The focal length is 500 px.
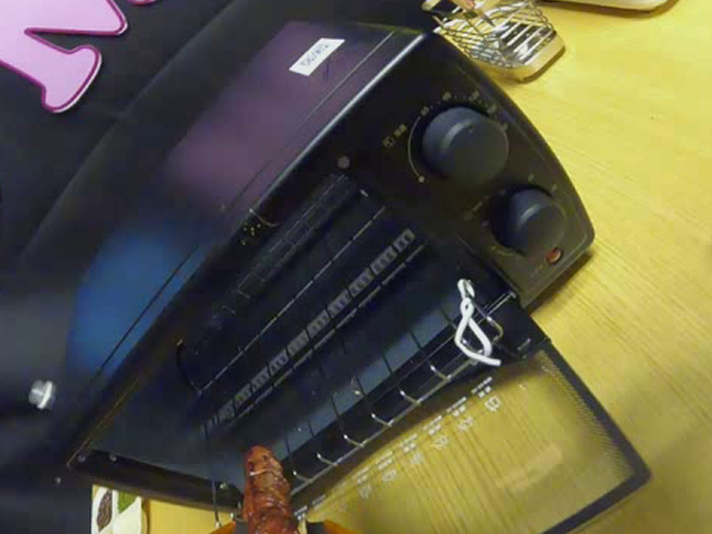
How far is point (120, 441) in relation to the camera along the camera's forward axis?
10.30 inches

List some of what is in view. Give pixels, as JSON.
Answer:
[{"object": "toaster oven", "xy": [338, 259]}]

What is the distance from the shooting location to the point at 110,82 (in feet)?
1.864

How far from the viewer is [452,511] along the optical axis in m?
0.272

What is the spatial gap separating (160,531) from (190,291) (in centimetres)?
42.6

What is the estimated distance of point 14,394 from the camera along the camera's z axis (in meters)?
0.677

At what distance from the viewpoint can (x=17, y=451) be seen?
70.2cm

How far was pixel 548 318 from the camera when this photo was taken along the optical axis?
0.307 meters

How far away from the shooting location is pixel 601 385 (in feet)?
0.845

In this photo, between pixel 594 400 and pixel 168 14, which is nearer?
pixel 594 400

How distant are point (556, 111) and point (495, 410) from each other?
286 mm

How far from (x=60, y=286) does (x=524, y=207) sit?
684mm

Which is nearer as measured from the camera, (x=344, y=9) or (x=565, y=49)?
(x=565, y=49)

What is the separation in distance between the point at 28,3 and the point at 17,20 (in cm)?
3.0

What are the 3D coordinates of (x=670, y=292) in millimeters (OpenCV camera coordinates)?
(188, 10, 254)

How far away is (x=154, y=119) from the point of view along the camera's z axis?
617mm

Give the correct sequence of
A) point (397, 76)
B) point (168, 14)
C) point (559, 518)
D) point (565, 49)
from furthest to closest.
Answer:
point (168, 14), point (565, 49), point (559, 518), point (397, 76)

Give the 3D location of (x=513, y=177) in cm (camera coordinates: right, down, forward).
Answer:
(7.4, -4.9, 22.1)
